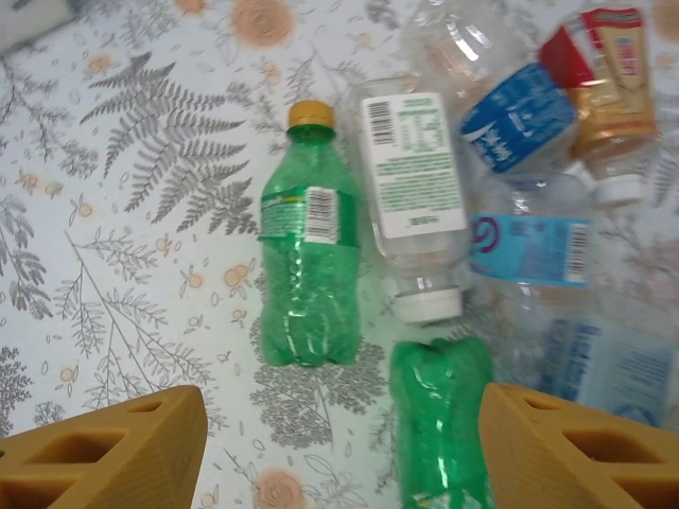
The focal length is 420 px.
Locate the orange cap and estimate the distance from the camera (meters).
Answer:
(311, 113), 0.255 meters

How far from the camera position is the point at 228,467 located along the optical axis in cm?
26.1

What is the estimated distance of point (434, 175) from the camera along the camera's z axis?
0.262m

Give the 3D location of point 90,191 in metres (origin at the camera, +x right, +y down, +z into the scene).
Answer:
(-0.170, -0.042, 0.282)

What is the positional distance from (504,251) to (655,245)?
16.3cm

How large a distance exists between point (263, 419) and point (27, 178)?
22.7 cm

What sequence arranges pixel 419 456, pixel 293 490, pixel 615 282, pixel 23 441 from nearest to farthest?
pixel 23 441 < pixel 419 456 < pixel 293 490 < pixel 615 282

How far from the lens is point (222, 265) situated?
0.282m

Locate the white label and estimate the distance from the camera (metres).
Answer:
[414,202], 0.258 metres

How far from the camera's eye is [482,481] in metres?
0.214

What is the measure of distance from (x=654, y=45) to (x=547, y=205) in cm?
23.4

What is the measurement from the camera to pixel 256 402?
26.9cm

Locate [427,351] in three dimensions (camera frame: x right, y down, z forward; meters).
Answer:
(0.050, 0.057, 0.243)

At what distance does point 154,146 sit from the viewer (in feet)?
0.956

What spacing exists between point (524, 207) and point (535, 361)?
0.374 feet

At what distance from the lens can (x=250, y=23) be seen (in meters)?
0.314

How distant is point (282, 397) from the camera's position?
271 millimetres

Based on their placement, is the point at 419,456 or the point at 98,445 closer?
the point at 98,445

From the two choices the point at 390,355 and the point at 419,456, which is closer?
the point at 419,456
